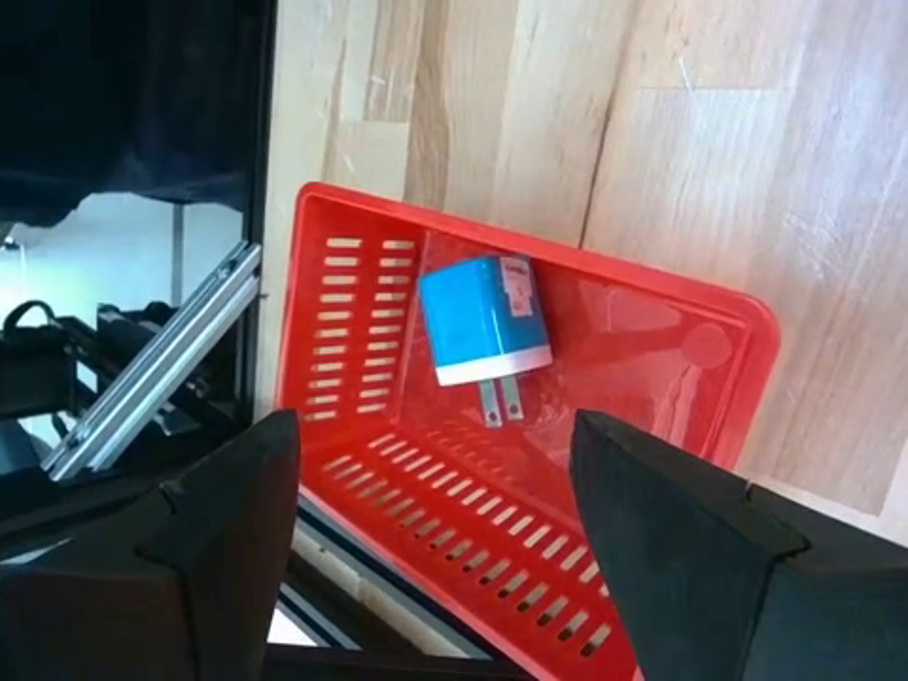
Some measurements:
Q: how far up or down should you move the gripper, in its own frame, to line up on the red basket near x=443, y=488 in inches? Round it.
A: Down 3 inches
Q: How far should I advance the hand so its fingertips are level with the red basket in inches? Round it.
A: 4 inches
